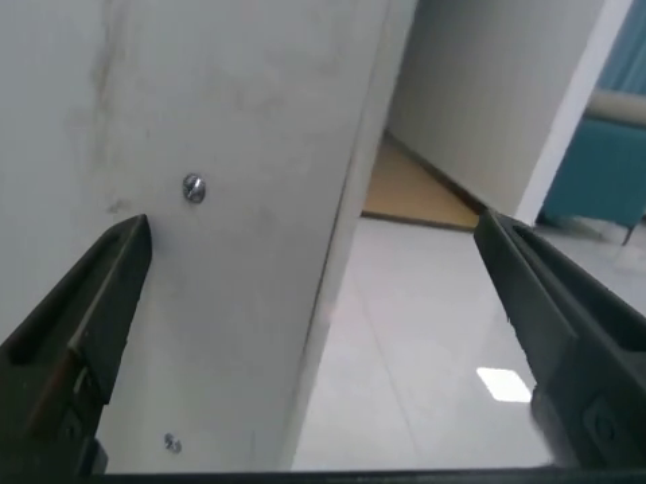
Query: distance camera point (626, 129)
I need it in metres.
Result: 1.89
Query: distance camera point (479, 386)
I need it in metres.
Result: 1.06
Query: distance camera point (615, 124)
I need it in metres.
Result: 1.95
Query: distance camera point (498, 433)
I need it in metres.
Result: 0.94
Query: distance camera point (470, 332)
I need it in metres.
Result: 1.27
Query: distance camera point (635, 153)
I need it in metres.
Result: 1.93
